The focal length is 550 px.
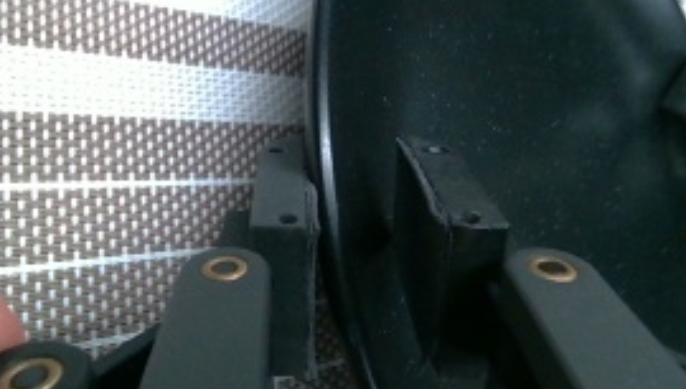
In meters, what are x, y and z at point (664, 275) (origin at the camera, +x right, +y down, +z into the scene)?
(0.106, 0.026, 0.192)

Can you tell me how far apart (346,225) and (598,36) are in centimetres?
15.3

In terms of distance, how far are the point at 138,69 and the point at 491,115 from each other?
9.8 cm

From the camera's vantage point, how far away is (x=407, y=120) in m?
0.122

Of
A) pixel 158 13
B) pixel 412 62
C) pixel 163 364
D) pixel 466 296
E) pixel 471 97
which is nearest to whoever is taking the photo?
pixel 163 364

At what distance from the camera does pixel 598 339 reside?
6.2cm

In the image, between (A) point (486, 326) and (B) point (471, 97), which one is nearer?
(A) point (486, 326)

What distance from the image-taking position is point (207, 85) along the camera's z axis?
10.8cm

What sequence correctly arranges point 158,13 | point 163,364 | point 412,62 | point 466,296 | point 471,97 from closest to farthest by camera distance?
point 163,364
point 466,296
point 158,13
point 412,62
point 471,97

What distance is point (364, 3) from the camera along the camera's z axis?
0.111 m

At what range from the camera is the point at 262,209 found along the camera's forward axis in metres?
0.078

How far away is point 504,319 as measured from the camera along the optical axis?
7.2cm

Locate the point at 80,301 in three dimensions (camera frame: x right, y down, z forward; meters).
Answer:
(-0.043, 0.017, 0.088)

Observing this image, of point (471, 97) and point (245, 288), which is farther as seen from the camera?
point (471, 97)

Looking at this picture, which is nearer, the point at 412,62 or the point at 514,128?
the point at 412,62

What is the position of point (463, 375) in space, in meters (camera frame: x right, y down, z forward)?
(0.017, 0.026, 0.084)

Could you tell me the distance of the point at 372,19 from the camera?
114 mm

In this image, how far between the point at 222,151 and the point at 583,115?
0.433 ft

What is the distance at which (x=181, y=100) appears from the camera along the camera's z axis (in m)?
0.104

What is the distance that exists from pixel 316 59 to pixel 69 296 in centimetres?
5.5

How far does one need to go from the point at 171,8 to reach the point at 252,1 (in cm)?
2.0

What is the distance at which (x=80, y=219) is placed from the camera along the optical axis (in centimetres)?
8.9

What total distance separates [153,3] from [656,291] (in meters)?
0.176
